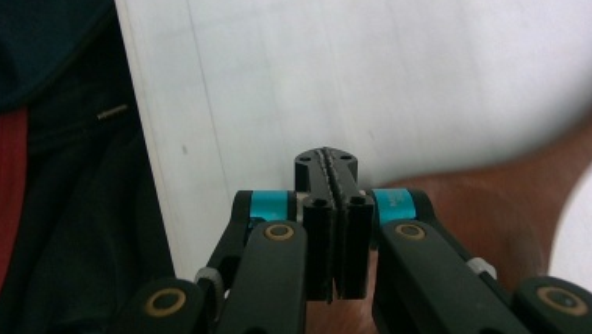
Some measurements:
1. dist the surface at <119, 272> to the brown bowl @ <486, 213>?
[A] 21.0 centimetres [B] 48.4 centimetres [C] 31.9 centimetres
[A]
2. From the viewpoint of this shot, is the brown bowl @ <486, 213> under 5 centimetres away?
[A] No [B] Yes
[A]
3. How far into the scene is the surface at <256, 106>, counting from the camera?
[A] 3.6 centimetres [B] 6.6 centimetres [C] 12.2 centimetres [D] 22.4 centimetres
[C]
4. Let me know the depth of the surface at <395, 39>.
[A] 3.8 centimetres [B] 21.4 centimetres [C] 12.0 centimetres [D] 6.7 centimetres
[C]
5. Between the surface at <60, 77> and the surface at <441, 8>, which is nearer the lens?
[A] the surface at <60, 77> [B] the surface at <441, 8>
[B]
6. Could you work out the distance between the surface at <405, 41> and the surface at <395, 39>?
0.3 centimetres
